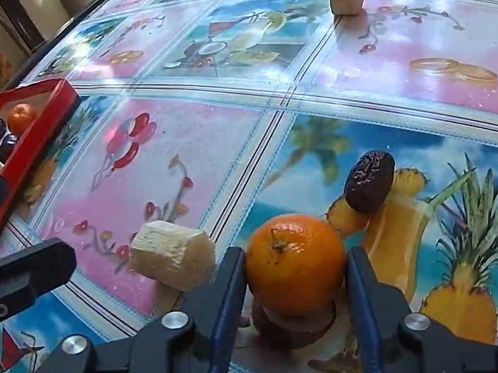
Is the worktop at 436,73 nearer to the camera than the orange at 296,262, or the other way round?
The orange.
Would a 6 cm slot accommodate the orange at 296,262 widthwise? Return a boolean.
True
